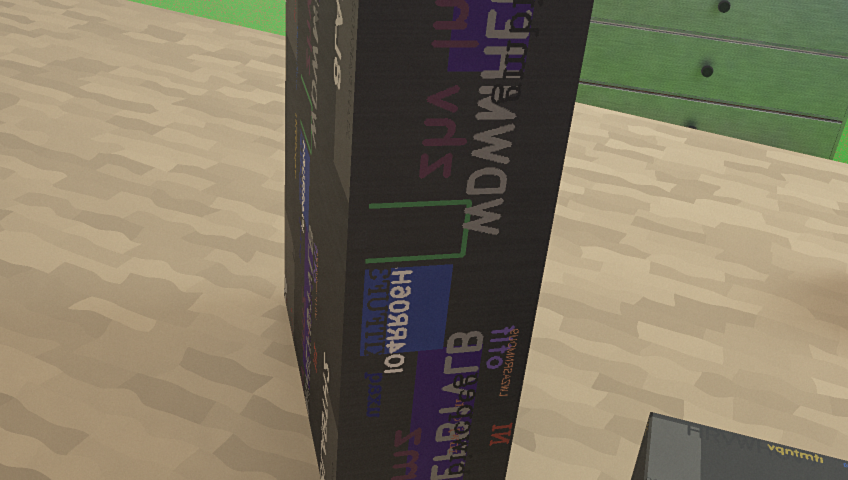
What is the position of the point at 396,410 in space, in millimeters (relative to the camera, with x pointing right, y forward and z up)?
(-9, 286, -56)

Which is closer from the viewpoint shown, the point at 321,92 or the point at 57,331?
the point at 321,92

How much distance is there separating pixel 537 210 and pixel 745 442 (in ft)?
0.32

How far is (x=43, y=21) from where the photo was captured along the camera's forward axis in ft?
2.55

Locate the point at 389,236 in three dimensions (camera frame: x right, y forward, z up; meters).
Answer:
(-0.010, 0.251, 0.001)

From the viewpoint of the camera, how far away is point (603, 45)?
206.1cm

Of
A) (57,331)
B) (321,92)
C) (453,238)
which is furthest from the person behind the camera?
(57,331)

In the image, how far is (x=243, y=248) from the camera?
47.7cm

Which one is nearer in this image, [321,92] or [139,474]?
[321,92]

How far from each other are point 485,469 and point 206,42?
1.853 feet

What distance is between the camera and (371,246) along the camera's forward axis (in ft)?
0.82

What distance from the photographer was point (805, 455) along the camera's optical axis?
26.6 cm

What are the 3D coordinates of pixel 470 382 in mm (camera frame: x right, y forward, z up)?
(15, 288, -47)

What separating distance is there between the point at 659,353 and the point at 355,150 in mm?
249

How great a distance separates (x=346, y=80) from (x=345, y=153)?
21 mm

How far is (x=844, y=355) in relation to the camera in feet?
1.44

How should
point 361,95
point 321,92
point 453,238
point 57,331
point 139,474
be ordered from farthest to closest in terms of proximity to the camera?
point 57,331 > point 139,474 > point 321,92 > point 453,238 > point 361,95

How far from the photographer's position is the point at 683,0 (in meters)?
1.97

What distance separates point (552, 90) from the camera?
0.24 m

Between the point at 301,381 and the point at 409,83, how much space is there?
194 millimetres

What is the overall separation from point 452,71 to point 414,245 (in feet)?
0.18

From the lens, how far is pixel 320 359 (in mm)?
318
